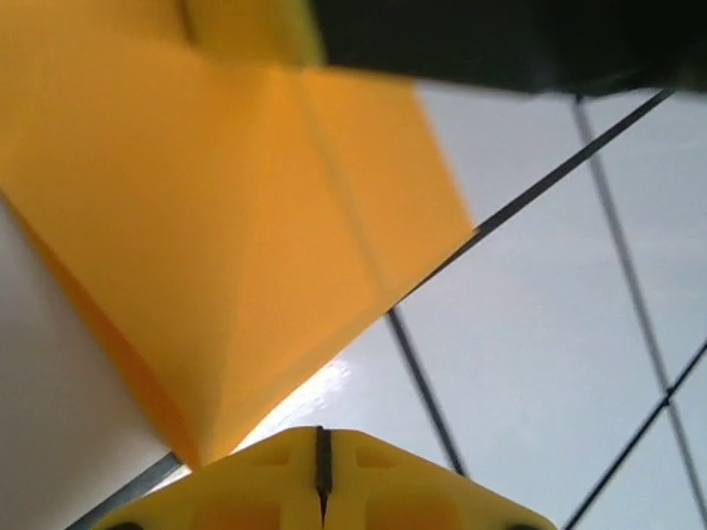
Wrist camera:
**Which is at a greater distance from the camera, the surface at 15,339 or the paper @ 230,227?**
the paper @ 230,227

**Can you estimate how far the surface at 379,460 is from the surface at 461,83?**
5.6 centimetres

**From where this photo was taken, how far away is the surface at 416,483?**
7.4 centimetres

